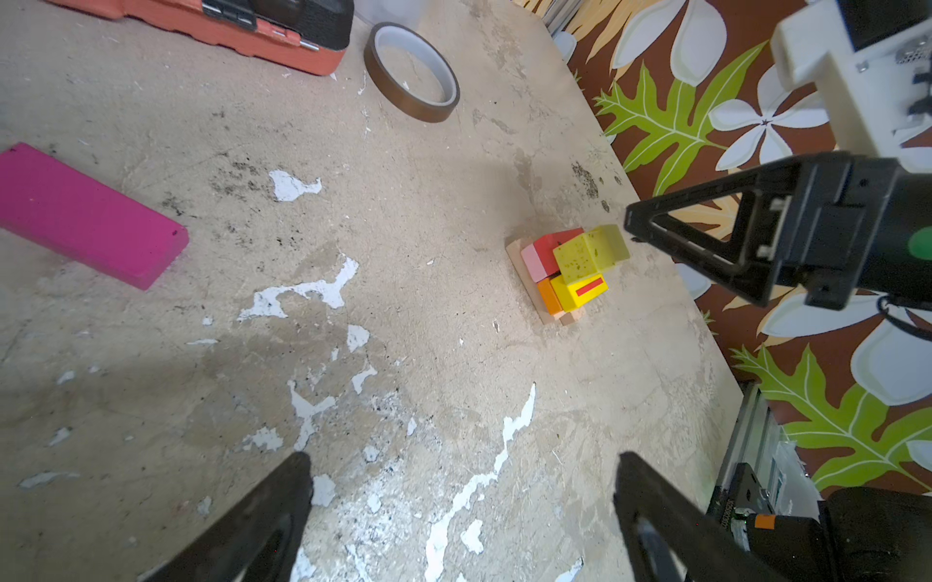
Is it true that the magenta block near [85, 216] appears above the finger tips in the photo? Yes.
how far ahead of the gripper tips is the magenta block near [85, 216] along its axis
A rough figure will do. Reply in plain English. Approx. 71 millimeters.
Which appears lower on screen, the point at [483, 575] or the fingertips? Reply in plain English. The point at [483, 575] is lower in the photo.
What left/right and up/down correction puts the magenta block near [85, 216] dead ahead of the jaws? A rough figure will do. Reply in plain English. 151 millimeters left and 52 millimeters up in the end effector's frame.
